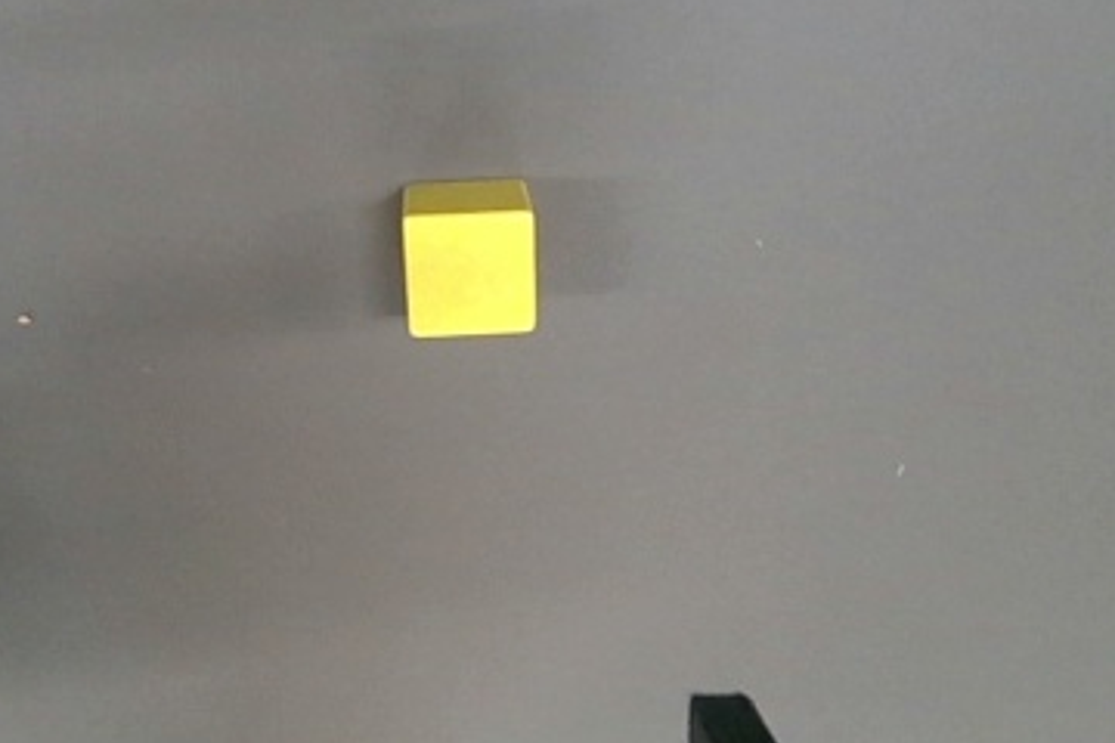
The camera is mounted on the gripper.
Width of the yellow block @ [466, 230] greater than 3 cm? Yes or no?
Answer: Yes.
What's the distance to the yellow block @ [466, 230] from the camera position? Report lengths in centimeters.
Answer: 45.2
